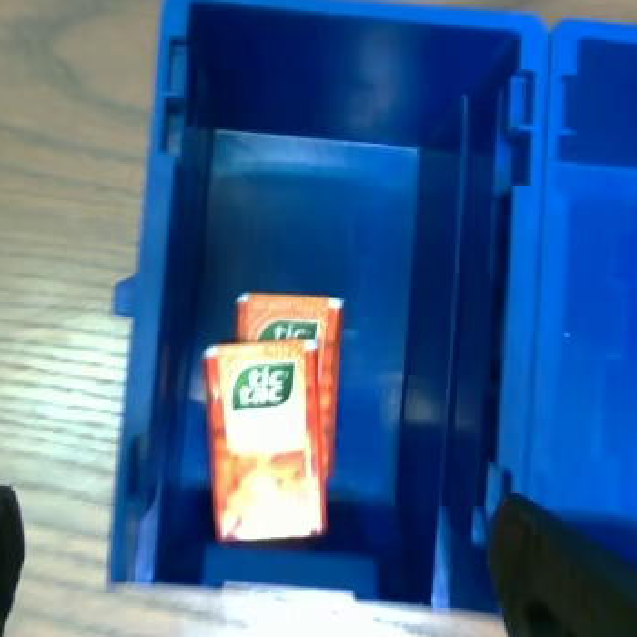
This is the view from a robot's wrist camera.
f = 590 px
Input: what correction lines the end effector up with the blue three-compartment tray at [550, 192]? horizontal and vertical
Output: 7.2 cm right and 3.5 cm up, then it's aligned.
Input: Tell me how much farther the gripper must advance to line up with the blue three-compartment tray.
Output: The blue three-compartment tray: 8.1 cm.
